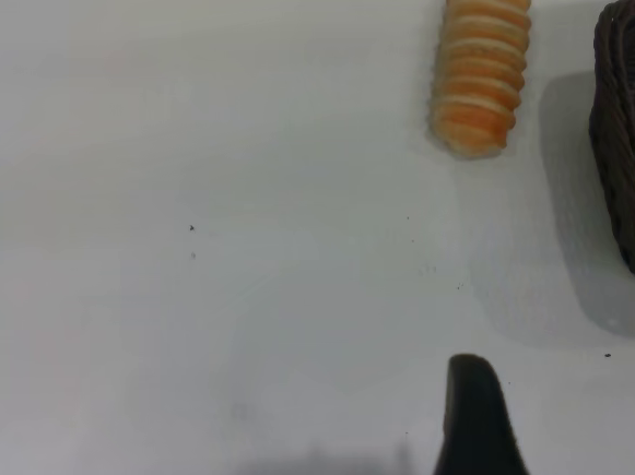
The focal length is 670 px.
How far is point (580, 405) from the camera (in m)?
0.441
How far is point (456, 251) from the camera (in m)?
0.470
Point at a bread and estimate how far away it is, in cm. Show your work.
Location: (479, 68)
Edge pixels: (435, 61), (524, 73)
Size in pixels = sqrt((524 - 435)^2 + (73 - 61)^2) = 90 px
Actual size ≈ 6.4 cm
Depth = focal length * actual size / size in pixels = 670 * 6.4 / 90 = 47.6 cm
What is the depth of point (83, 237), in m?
0.470
